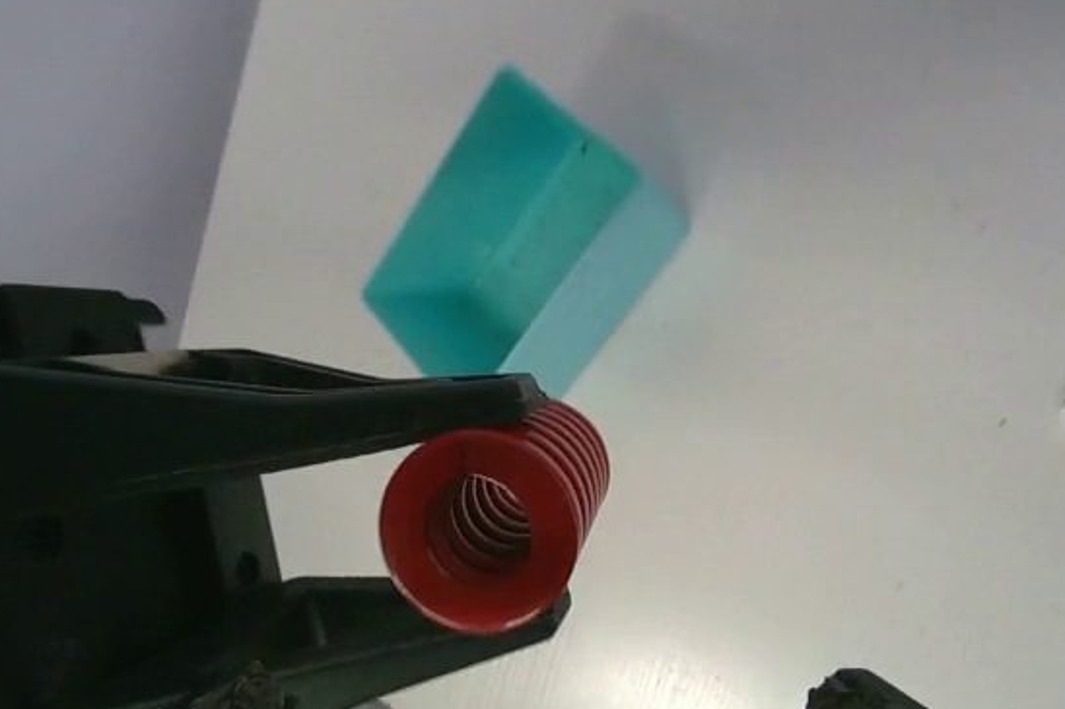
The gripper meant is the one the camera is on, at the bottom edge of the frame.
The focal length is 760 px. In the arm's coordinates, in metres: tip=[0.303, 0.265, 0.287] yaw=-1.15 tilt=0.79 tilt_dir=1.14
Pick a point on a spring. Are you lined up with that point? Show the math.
Spring: at (486, 521)
Where the gripper would land if lowered straight down: (896, 576)
Gap right in the picture ≈ -0.016 m
Gap up in the picture ≈ 0.023 m
Picture right, in the arm's axes = (cos(yaw), sin(yaw)) = (cos(-1.15), sin(-1.15)) = (0.408, -0.913)
Picture up, in the arm's axes = (-sin(yaw), cos(yaw)) = (0.913, 0.408)
Move = gap right × picture right + gap up × picture up = -0.016 × (0.408, -0.913) + 0.023 × (0.913, 0.408) = (0.014, 0.024) m
New position = tip + move = (0.303, 0.265) + (0.014, 0.024) = (0.317, 0.289) m
Length of the move = √(0.014² + 0.024²) = 0.028 m
Lined up (within 0.02 m)? 0.028 ≥ 0.02, so no
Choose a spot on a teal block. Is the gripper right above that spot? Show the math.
Teal block: at (521, 249)
Where the gripper would land if lowered straight down: (896, 576)
Gap right in the picture ≈ -0.184 m
Gap up in the picture ≈ 0.180 m
Picture right, in the arm's axes = (cos(yaw), sin(yaw)) = (cos(-1.15), sin(-1.15)) = (0.408, -0.913)
Picture up, in the arm's axes = (-sin(yaw), cos(yaw)) = (0.913, 0.408)
Move = gap right × picture right + gap up × picture up = -0.184 × (0.408, -0.913) + 0.180 × (0.913, 0.408) = (0.089, 0.241) m
New position = tip + move = (0.303, 0.265) + (0.089, 0.241) = (0.392, 0.506) m
Length of the move = √(0.089² + 0.241²) = 0.257 m
Lined up (within 0.02 m)? 0.257 ≥ 0.02, so no
